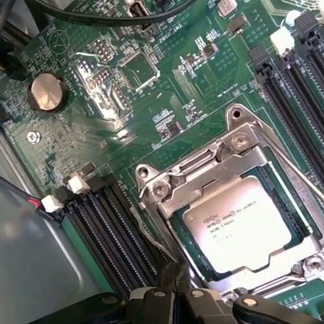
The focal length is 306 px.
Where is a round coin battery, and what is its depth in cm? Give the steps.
Position in the image: (46, 92)
Endpoints: (38, 74), (57, 106)
Apparent size = √((57 − 38)² + (106 − 74)²) = 37 px
Actual size ≈ 2.0 cm
Depth = focal length × actual size ÷ apparent size = 306 × 2.0 ÷ 37 = 16.5 cm
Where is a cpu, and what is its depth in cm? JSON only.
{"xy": [241, 233], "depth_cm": 15.0}
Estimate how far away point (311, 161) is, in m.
0.140
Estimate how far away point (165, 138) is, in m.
0.160
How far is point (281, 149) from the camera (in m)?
0.143
